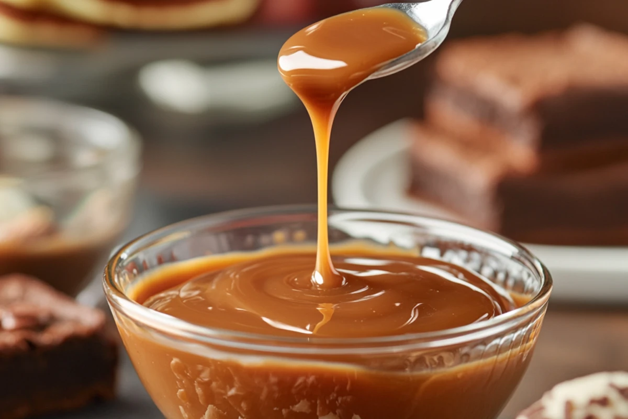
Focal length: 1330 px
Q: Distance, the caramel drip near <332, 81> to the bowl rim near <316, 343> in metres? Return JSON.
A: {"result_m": 0.074}
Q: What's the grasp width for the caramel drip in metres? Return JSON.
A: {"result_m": 0.035}
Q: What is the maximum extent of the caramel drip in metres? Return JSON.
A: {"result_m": 0.066}
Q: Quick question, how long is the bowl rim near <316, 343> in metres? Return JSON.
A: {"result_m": 0.094}
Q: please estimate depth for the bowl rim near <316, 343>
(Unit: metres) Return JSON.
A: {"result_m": 0.270}
